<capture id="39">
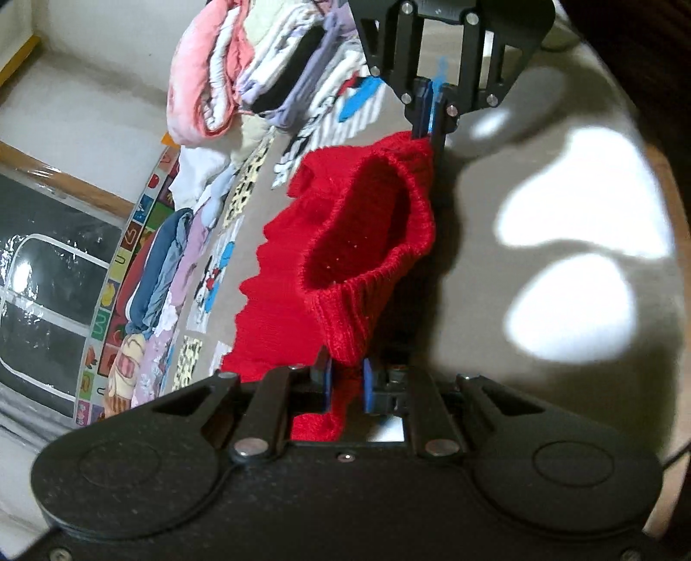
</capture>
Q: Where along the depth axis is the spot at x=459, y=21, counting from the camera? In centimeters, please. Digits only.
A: 12.4
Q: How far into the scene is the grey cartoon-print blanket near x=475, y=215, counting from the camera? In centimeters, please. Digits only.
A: 19.9
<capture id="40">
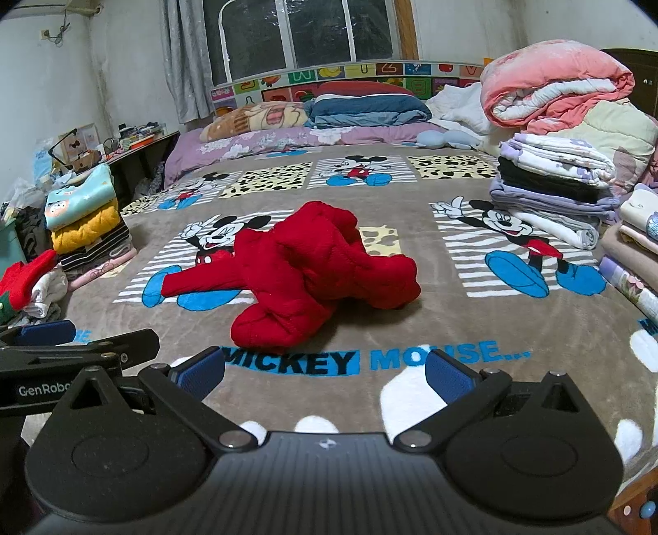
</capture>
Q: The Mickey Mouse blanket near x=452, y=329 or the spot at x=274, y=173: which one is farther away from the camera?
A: spot at x=274, y=173
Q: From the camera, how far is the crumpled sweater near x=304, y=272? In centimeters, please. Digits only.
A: 30.6
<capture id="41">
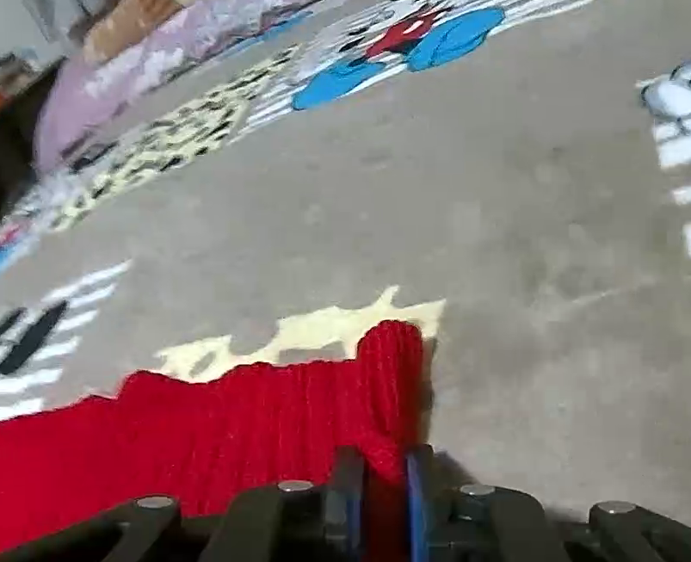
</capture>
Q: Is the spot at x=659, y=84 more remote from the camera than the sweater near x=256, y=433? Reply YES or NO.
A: YES
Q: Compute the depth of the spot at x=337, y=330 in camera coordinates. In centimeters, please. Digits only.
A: 22.1
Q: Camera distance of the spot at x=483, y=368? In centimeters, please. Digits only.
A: 17.0
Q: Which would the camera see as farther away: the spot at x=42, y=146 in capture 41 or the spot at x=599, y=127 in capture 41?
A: spot at x=42, y=146 in capture 41
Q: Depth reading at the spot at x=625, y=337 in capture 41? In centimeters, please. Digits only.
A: 15.1
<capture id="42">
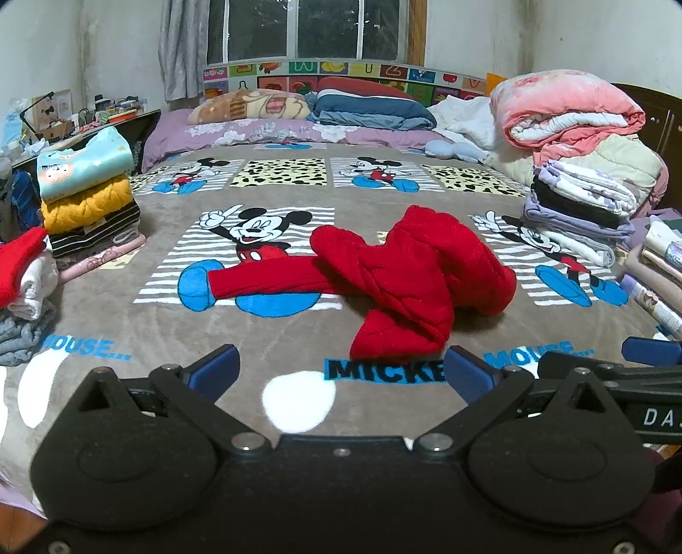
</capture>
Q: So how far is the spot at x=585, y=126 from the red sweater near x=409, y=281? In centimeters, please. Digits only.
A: 102.3
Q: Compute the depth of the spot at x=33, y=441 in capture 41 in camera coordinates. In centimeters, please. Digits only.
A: 24.6
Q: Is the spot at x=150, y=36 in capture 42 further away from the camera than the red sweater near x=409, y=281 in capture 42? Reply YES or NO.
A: YES
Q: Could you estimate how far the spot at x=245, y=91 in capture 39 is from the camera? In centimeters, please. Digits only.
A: 55.7
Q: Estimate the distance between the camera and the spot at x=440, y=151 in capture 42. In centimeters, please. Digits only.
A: 115.6
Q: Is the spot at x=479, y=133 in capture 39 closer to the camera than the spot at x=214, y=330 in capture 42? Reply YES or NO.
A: YES
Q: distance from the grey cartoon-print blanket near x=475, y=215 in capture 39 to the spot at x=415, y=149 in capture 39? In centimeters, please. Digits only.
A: 6.0
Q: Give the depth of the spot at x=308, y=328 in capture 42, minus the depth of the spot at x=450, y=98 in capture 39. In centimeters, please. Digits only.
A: 20.1
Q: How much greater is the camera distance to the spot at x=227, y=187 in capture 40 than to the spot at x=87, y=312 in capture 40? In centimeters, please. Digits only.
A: 50.8
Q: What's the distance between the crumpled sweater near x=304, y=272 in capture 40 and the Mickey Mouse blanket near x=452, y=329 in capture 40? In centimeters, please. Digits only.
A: 18.6
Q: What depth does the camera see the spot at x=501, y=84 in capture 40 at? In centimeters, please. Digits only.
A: 72.1
